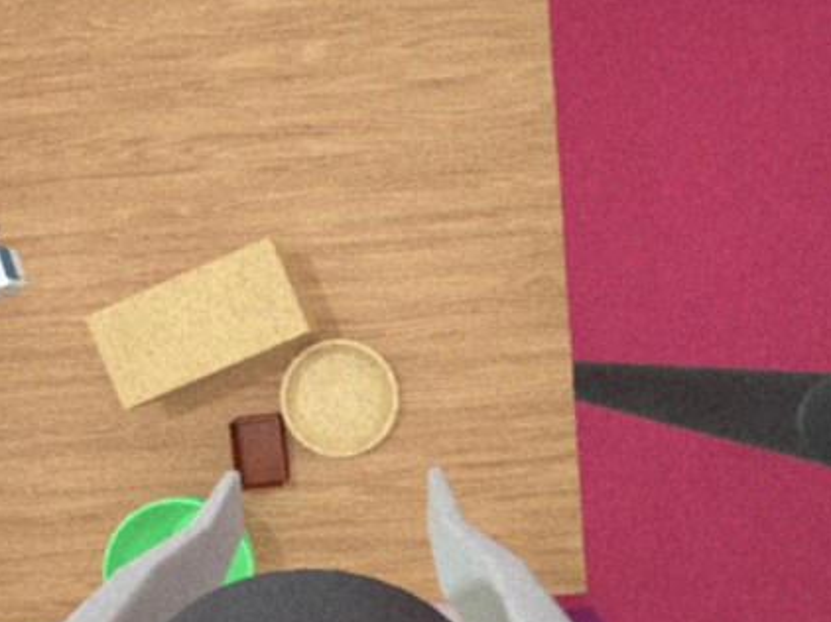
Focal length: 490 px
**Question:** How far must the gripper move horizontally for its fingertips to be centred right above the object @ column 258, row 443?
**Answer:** 0.114 m

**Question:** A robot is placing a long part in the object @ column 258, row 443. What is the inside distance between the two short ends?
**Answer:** 0.065 m

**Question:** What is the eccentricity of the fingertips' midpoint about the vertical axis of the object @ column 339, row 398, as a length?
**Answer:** 0.026 m

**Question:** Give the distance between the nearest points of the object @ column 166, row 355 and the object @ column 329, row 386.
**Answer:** 0.008 m

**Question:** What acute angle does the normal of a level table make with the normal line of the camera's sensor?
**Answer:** 6°

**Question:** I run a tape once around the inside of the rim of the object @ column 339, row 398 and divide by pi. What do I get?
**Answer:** 0.102 m

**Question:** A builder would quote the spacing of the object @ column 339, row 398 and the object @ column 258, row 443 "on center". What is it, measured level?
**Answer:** 0.093 m

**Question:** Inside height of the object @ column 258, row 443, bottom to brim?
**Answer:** 0.024 m

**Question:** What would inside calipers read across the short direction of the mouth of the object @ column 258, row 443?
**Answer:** 0.045 m

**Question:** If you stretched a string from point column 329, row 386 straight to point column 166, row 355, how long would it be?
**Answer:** 0.151 m

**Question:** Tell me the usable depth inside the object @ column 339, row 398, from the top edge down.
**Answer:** 0.016 m

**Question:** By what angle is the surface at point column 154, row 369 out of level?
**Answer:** 0°

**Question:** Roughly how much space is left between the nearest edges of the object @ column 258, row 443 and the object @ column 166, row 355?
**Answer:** 0.043 m

